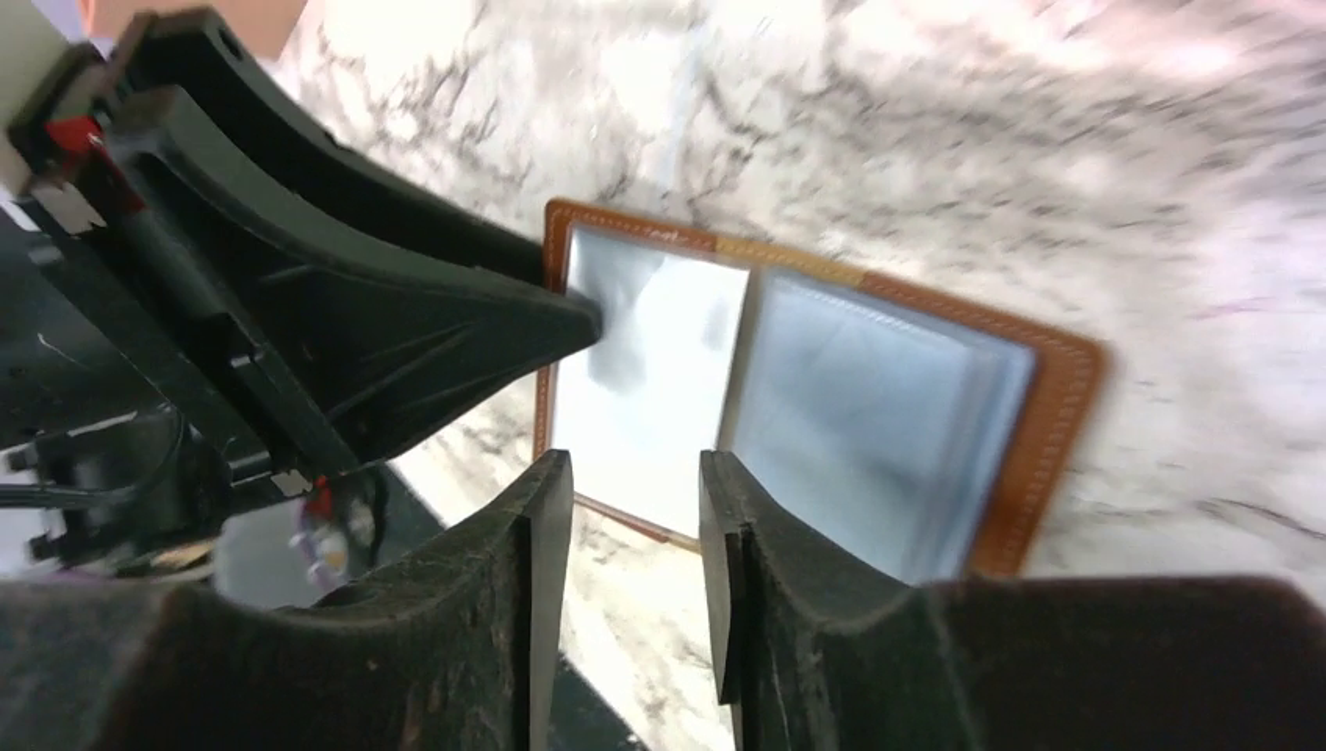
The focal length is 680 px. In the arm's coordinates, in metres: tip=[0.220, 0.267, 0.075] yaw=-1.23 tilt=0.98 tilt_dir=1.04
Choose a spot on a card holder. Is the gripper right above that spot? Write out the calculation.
Card holder: pixel (923, 485)
Going straight down, the gripper lands at: (776, 419)
Gap right in the image ~ 0.041 m
Gap up in the image ~ -0.009 m
Image right, in the arm's axes = (cos(yaw), sin(yaw)) = (cos(-1.23), sin(-1.23)) = (0.334, -0.942)
Image up, in the arm's axes = (-sin(yaw), cos(yaw)) = (0.942, 0.334)
Move = gap right * image right + gap up * image up = 0.041 * (0.334, -0.942) + (-0.009) * (0.942, 0.334) = (0.005, -0.042) m
New position = tip + move = (0.220, 0.267) + (0.005, -0.042) = (0.225, 0.225) m
Distance to move = sqrt(0.005**2 + (-0.042)**2) = 0.042 m
Lined up (within 0.02 m)? 0.042 >= 0.02, so no
